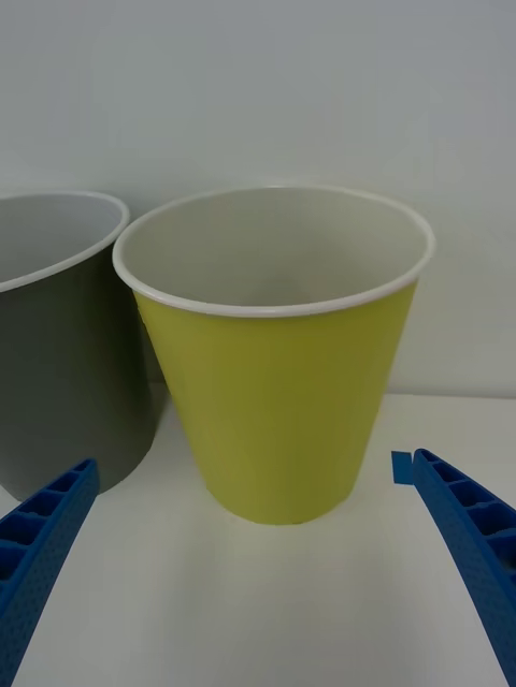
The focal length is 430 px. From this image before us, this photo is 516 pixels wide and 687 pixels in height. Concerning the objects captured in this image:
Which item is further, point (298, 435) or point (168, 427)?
point (168, 427)

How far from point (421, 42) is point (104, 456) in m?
0.406

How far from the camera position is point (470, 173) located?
1.114ft

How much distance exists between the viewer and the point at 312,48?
12.02 inches

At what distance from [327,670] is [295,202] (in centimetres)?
33.7

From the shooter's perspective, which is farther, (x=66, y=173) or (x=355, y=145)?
(x=66, y=173)

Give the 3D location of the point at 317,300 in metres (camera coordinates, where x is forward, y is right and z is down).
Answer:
(0.393, 0.059, -0.043)

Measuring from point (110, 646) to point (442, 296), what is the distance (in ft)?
1.308

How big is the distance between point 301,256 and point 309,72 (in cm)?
13.9

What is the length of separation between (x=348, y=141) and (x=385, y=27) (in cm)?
7.6

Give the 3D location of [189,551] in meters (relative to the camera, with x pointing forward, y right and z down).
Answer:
(0.341, -0.052, 0.166)

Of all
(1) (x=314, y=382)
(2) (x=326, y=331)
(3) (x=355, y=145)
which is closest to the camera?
(2) (x=326, y=331)

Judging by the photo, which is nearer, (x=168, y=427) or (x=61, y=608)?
(x=61, y=608)

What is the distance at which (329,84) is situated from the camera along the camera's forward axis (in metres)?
0.317

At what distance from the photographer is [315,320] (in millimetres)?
207

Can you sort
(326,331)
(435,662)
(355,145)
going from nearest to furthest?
1. (326,331)
2. (435,662)
3. (355,145)

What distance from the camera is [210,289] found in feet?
1.208

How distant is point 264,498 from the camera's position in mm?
329

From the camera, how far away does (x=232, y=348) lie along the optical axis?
22.1 cm

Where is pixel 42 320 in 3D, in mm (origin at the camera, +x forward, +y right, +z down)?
(263, -132, -16)

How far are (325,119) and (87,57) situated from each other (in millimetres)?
192

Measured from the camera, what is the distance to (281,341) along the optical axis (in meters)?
0.215

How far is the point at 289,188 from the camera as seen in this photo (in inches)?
13.36
